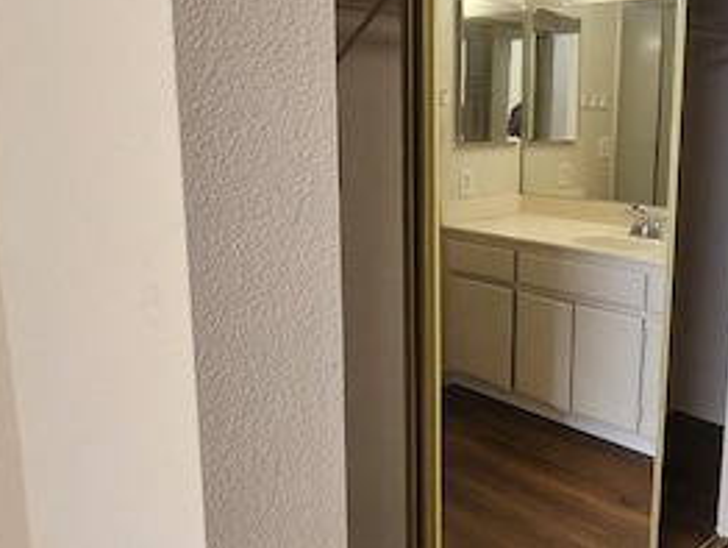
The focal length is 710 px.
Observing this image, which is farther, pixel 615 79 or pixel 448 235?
pixel 615 79

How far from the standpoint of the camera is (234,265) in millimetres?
863

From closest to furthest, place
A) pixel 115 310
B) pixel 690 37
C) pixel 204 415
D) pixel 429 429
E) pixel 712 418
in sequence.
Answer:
pixel 204 415 < pixel 115 310 < pixel 429 429 < pixel 690 37 < pixel 712 418

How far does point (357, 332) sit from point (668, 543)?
1.54 m

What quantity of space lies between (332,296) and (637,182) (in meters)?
1.40

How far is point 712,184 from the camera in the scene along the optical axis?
2041mm

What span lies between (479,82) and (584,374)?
0.88 m

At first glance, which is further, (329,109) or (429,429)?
(429,429)

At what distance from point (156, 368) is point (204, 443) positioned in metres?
0.13

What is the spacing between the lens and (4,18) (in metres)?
1.28

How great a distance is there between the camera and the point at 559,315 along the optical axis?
1.84 m

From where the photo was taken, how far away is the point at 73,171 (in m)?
1.11

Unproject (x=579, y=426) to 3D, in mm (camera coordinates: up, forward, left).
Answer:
(-427, 1954, -621)

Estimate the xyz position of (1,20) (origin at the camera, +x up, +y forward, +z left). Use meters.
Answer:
(0.42, 1.30, 0.57)

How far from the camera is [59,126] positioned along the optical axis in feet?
3.73

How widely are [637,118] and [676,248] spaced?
40 cm

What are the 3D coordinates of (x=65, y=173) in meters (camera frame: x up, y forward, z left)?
(0.15, 1.15, 0.41)

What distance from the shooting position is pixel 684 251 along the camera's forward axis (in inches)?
78.8

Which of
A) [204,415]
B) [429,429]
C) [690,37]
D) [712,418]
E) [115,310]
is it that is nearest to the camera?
[204,415]

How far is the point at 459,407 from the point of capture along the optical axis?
1.46 meters

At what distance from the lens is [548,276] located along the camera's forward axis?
1803 millimetres

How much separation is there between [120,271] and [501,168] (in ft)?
3.21

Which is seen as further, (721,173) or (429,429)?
(721,173)
